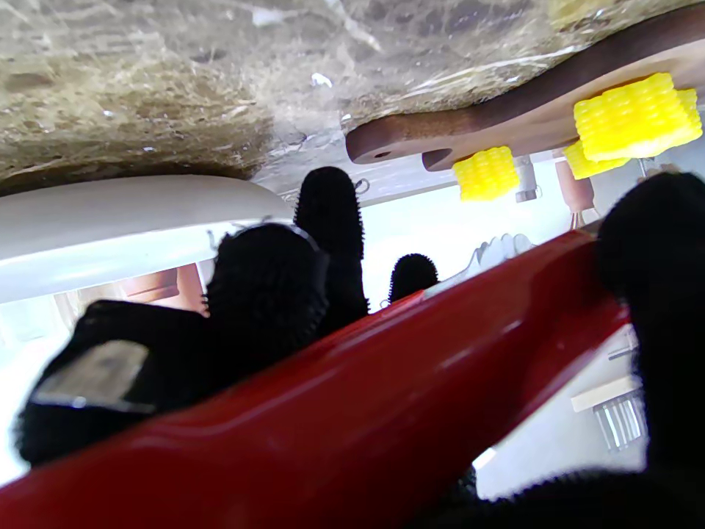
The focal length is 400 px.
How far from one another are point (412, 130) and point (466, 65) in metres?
0.048

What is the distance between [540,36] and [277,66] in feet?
0.352

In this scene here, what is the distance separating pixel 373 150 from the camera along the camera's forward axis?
21.2 centimetres

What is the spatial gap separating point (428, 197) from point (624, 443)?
0.557 meters

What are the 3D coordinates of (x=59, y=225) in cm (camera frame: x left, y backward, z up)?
(10.9, -14.4, 1.4)

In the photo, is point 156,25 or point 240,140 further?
point 240,140

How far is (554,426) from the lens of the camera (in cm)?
70.5

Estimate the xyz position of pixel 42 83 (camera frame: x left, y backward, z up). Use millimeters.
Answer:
(83, -101, 48)

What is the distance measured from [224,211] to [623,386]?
0.796 metres

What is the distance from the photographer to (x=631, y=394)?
728 mm

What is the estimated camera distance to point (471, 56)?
162 mm

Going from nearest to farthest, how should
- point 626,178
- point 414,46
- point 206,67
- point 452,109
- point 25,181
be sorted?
point 206,67, point 414,46, point 25,181, point 452,109, point 626,178

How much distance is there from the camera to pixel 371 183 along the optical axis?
41.3 cm

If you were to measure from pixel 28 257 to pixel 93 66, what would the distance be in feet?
0.261

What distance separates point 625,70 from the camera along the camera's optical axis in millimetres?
186

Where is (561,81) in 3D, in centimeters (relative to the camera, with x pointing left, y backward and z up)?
(-10.2, -20.1, 9.0)

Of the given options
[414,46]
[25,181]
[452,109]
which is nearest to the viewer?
[414,46]

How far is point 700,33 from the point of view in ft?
0.555

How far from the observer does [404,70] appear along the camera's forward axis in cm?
15.7

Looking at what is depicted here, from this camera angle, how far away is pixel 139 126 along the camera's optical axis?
142 mm

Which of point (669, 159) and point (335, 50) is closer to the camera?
point (335, 50)

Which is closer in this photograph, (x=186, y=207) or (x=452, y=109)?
(x=186, y=207)

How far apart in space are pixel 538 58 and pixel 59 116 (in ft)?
0.634
